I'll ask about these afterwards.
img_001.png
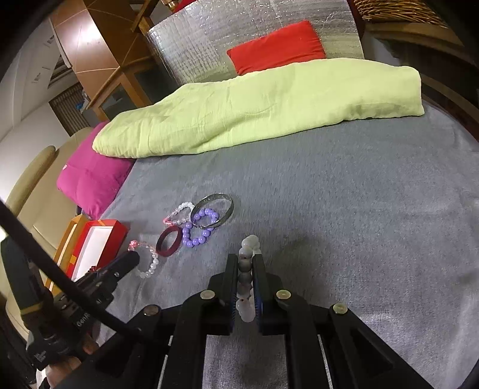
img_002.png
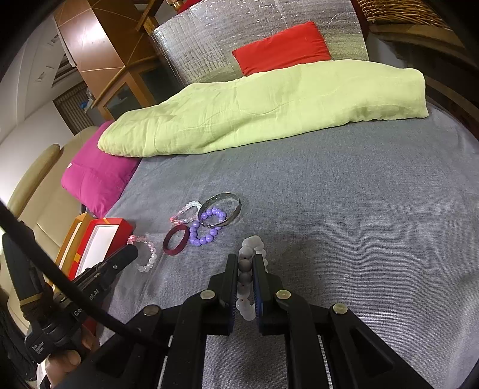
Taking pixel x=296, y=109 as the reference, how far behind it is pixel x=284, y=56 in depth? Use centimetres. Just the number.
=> 24.1
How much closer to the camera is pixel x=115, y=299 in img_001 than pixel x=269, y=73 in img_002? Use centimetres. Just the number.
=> 11.8
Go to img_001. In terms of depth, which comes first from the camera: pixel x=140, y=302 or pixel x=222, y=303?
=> pixel x=222, y=303
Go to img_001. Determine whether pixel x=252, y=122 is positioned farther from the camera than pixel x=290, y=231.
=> yes
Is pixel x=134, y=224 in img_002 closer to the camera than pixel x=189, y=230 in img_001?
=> no
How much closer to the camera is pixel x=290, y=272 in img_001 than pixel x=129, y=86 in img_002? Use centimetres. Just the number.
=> 48.7
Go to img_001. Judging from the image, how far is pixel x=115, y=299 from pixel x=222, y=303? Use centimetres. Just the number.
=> 26.3
